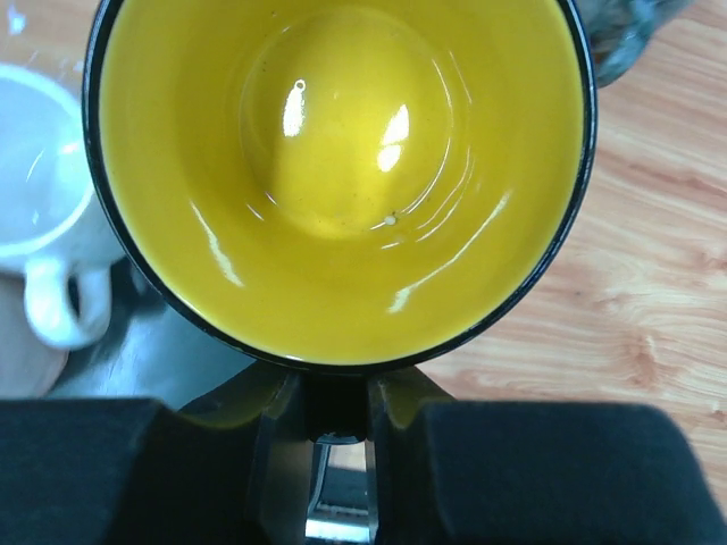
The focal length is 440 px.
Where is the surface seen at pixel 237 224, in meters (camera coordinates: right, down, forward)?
(-0.031, -0.011, 0.111)

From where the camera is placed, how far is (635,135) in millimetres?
329

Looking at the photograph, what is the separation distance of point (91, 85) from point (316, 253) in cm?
6.3

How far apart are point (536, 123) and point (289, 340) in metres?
0.07

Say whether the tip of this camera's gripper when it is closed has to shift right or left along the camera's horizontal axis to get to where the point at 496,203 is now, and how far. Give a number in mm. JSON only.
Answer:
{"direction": "right", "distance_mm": 37}

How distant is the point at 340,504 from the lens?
0.27 metres

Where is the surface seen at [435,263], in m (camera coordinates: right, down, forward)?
(0.018, -0.001, 0.105)

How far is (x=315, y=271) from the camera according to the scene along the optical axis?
0.373ft

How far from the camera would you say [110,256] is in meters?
0.22

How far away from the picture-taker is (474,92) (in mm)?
111

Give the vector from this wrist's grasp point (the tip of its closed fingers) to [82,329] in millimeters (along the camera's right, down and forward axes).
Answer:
(-120, 8, 50)

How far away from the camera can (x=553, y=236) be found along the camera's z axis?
0.266 ft

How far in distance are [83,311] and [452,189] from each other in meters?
0.21

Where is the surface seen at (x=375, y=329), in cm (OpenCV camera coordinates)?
(0.3, 1.3, 9.5)

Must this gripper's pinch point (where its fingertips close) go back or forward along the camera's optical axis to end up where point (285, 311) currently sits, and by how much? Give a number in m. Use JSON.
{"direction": "back", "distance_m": 0.051}

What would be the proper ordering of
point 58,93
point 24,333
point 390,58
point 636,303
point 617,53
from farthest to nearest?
point 636,303
point 617,53
point 24,333
point 58,93
point 390,58

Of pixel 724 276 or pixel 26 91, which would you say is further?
pixel 724 276

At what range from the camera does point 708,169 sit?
341mm

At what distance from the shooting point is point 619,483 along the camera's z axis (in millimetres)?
30

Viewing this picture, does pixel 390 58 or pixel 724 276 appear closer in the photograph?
pixel 390 58

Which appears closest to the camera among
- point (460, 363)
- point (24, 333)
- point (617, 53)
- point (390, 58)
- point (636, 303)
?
point (390, 58)

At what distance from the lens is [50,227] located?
250 mm

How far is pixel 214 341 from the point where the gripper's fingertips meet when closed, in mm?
155

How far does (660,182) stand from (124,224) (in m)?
0.38

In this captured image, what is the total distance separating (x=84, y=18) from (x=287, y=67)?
0.22 metres

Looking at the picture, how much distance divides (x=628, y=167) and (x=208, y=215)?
1.094 feet

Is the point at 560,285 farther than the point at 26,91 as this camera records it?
Yes
